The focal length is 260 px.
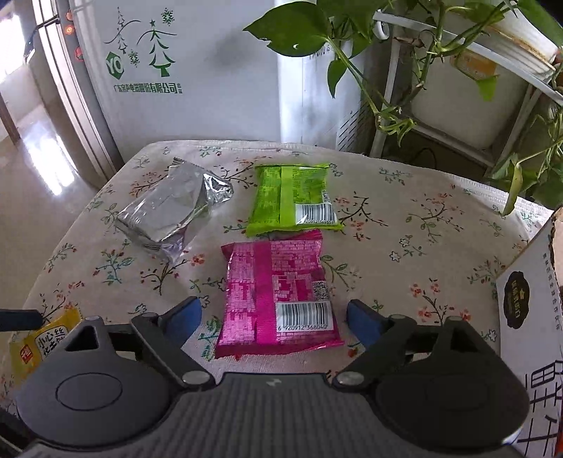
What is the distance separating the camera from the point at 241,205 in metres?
0.22

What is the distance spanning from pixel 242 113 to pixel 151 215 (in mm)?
169

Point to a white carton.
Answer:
(535, 316)

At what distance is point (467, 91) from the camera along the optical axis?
29.9cm

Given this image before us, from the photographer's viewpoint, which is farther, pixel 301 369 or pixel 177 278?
pixel 177 278

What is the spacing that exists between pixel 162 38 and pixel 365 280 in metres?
0.35

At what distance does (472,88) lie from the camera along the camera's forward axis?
288 mm

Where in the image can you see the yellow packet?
[38,342]

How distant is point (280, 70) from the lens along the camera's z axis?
211 millimetres

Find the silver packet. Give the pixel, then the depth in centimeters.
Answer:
[171, 208], 18.1 centimeters

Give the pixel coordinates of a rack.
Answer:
(392, 72)

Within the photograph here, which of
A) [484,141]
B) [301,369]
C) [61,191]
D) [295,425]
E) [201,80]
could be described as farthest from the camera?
[61,191]

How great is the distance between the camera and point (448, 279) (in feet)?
0.55

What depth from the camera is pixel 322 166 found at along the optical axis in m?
0.24

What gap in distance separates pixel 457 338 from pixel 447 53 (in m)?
0.20

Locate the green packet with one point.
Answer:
[292, 198]

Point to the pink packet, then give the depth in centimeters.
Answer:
[281, 292], 15.1 centimeters

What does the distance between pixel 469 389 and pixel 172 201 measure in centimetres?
20.0

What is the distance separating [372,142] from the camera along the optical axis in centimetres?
49.8

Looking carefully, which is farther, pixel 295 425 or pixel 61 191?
pixel 61 191

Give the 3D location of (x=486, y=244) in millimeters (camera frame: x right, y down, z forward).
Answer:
(198, 3, 185)

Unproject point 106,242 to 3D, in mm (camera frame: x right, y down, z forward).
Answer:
(-150, 1, 201)

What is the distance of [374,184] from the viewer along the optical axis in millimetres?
236
